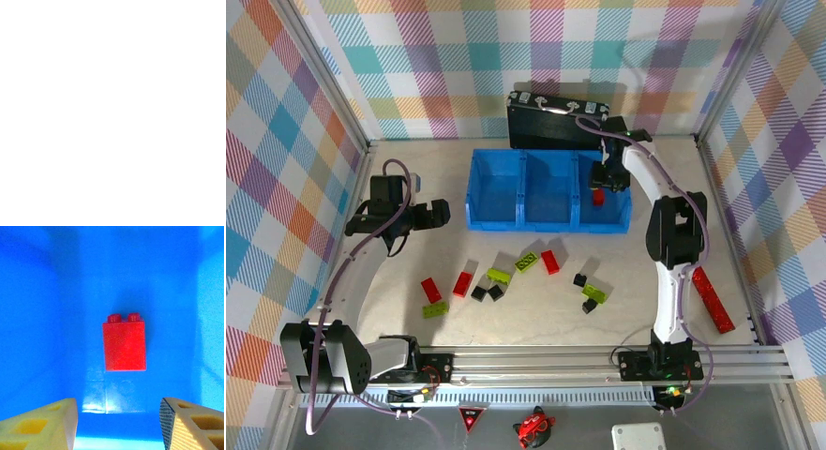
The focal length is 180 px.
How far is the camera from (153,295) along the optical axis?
15.8 cm

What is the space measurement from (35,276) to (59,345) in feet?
0.218

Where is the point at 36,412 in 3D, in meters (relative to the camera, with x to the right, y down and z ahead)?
(-0.030, 0.030, 0.074)

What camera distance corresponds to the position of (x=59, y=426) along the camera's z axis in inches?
2.61

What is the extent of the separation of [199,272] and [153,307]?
0.148ft

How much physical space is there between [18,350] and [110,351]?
63 mm

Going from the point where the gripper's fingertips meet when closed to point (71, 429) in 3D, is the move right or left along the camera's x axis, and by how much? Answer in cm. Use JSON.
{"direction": "left", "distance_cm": 2.2}

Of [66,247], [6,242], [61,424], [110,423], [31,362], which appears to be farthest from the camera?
[110,423]

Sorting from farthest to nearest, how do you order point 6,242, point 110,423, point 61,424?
point 110,423, point 6,242, point 61,424

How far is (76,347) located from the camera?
179 millimetres

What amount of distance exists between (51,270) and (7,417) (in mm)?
119

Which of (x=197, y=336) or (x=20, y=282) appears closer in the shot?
(x=20, y=282)

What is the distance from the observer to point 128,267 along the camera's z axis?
0.156 metres

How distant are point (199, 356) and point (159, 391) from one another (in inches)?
1.98

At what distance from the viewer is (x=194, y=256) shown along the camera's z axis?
14.5 centimetres

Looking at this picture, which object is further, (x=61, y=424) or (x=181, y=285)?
(x=181, y=285)

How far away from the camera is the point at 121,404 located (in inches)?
7.31

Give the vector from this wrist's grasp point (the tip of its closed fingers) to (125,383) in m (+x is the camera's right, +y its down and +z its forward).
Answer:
(0.010, 0.010, 0.088)

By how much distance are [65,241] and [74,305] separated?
54 mm

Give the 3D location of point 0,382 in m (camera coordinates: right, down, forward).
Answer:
(-0.063, 0.025, 0.103)

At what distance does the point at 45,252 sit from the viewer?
0.152m

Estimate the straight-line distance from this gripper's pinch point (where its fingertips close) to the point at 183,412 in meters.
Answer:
0.033

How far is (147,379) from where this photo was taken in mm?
177

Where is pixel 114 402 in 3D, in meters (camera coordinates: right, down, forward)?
(0.002, 0.066, 0.187)

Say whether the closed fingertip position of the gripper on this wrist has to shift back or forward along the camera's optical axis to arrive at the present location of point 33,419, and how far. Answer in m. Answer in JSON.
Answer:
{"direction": "back", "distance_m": 0.022}

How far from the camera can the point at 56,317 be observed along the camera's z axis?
6.77 inches

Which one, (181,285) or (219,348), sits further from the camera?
(181,285)
